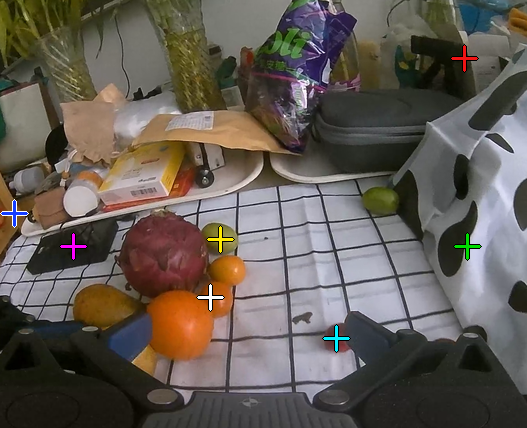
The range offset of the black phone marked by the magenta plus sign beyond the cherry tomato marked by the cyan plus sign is 141 millimeters.
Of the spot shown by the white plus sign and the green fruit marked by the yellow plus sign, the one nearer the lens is the spot shown by the white plus sign.
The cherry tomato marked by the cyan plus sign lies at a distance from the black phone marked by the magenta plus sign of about 335 millimeters.
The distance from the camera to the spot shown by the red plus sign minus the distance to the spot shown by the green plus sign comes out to 110 millimeters.
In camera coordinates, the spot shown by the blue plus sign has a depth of 659 millimeters.
